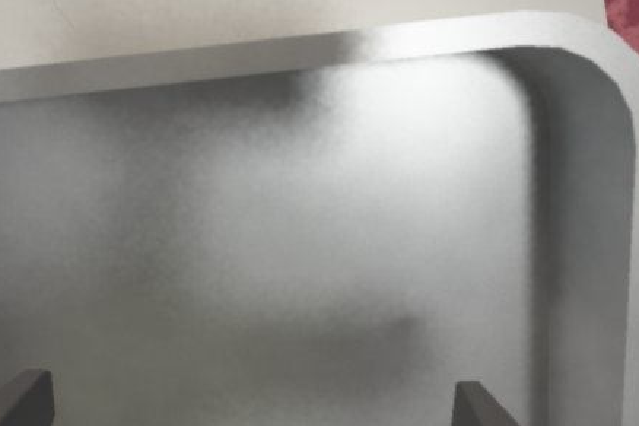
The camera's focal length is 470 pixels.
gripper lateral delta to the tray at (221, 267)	1.3 cm to the left
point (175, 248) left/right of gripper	Left
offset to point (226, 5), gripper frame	0.9 cm to the left, 9.4 cm up, 3.6 cm forward
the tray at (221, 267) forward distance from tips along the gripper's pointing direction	3.3 cm
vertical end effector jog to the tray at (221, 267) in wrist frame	1.9 cm up
